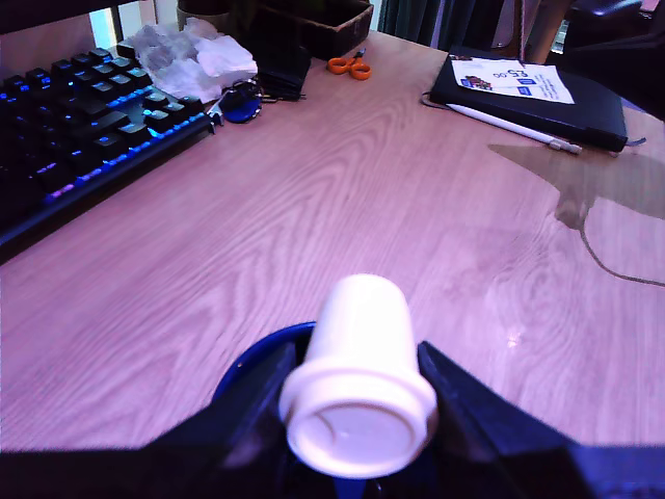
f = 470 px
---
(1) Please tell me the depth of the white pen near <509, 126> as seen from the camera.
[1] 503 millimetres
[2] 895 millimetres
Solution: 1
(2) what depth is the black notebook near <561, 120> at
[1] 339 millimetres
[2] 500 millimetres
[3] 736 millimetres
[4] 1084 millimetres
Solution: 2
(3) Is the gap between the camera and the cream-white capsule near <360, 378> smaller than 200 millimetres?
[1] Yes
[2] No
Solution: 1
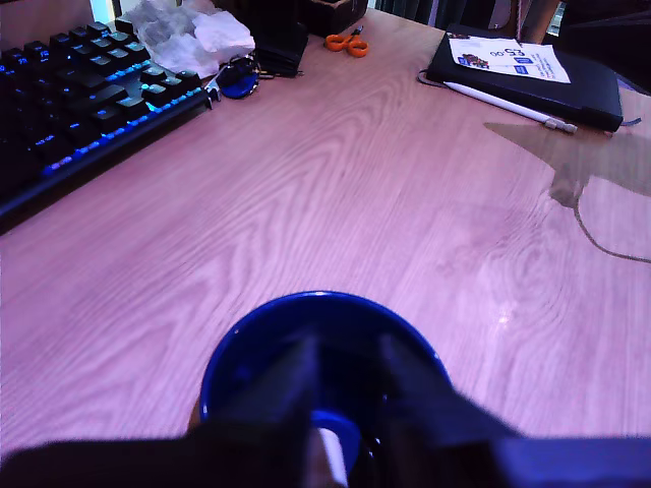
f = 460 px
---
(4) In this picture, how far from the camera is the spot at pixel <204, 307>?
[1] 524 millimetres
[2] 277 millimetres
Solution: 2
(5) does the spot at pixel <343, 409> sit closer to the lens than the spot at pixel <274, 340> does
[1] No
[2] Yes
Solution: 1
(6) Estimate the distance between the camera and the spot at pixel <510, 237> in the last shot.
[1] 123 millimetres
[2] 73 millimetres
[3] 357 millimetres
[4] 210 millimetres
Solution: 3
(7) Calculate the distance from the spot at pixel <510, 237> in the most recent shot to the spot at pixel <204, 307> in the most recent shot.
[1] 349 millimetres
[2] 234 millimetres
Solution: 2
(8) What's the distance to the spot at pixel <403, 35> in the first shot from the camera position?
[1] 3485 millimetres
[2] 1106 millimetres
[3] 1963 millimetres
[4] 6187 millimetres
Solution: 2
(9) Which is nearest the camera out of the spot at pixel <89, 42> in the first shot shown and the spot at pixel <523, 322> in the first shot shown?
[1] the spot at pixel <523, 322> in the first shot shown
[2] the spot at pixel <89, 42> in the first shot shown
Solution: 1
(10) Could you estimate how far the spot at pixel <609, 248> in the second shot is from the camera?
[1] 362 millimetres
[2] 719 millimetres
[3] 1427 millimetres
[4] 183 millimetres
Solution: 1
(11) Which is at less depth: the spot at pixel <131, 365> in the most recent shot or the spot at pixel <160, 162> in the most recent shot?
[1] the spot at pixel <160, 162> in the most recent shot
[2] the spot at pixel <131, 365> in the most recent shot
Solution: 2
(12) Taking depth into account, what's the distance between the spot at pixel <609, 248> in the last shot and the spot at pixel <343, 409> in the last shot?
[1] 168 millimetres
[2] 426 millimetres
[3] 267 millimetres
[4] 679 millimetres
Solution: 3
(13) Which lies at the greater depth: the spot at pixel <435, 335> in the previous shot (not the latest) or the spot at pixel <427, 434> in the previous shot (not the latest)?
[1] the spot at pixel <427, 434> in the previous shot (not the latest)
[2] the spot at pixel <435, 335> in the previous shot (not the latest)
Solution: 2
